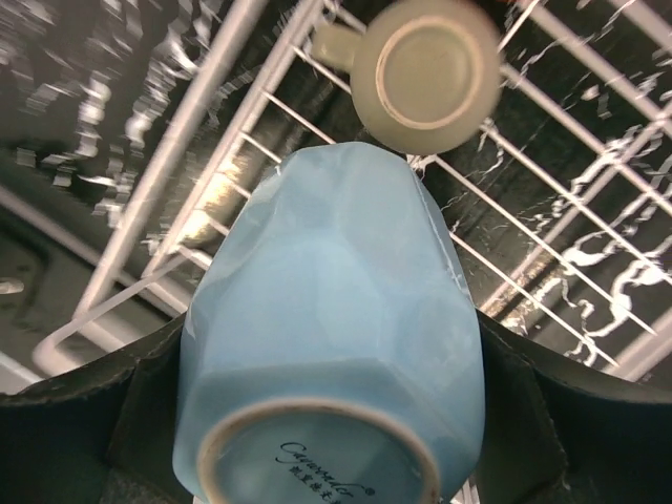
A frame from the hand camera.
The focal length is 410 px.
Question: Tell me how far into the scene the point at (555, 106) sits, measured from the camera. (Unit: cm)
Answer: 24.1

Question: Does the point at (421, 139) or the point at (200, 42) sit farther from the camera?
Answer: point at (200, 42)

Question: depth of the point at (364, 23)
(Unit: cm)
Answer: 24.0

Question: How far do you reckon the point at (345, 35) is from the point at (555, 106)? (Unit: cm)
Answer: 14.8

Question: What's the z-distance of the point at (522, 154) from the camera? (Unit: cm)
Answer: 25.1

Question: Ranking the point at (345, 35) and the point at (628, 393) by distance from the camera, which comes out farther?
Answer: point at (345, 35)

